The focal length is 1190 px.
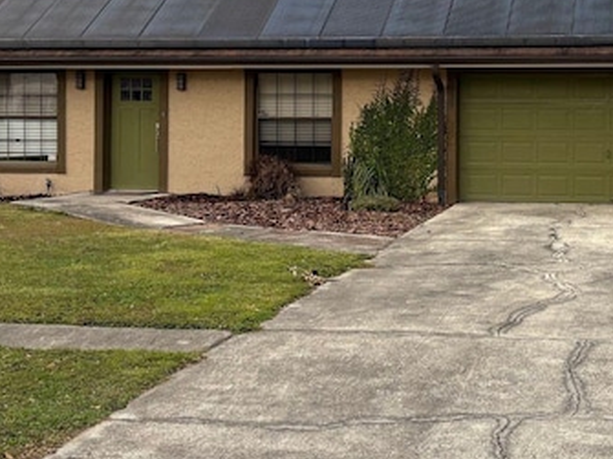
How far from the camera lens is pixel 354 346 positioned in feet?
27.3

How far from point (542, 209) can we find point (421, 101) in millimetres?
2650

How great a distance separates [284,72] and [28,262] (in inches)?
330

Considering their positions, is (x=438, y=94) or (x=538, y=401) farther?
(x=438, y=94)

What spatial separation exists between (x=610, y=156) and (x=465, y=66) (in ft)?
8.79

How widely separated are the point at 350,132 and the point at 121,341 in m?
11.2

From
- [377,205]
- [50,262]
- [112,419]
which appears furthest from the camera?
[377,205]

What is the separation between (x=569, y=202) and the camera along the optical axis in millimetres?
18815

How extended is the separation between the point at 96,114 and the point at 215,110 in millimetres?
2059

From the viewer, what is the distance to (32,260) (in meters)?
12.3

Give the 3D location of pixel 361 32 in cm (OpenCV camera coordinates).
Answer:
(87, -311, 1867)

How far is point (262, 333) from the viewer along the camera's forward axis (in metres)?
8.73

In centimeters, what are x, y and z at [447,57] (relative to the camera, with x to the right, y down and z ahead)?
(215, -262, 1808)

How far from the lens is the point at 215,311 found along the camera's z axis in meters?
9.40

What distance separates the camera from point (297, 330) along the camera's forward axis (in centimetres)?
886

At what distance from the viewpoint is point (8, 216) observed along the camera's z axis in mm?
16568

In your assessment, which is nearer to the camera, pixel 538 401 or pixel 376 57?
pixel 538 401

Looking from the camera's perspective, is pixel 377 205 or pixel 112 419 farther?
pixel 377 205

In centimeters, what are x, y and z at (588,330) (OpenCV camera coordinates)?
(206, 73, 883)

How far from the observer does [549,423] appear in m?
6.43

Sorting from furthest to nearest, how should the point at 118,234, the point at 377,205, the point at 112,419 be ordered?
the point at 377,205 → the point at 118,234 → the point at 112,419

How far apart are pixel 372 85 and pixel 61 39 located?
206 inches

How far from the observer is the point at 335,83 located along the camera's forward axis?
1933 cm
